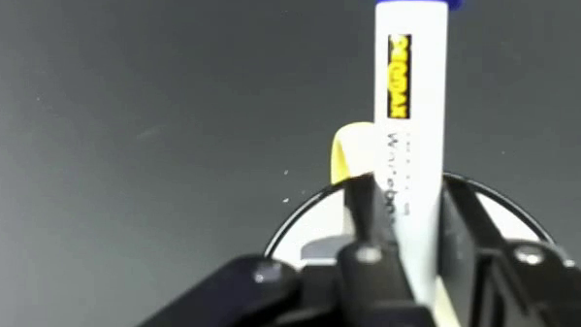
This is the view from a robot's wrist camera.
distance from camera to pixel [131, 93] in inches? Close to 12.8 inches.
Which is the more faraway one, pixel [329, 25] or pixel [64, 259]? Pixel [329, 25] lies farther out.
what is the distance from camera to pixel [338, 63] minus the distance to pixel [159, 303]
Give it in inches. 1.8 inches farther.
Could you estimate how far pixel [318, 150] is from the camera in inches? It's about 12.3 inches away.
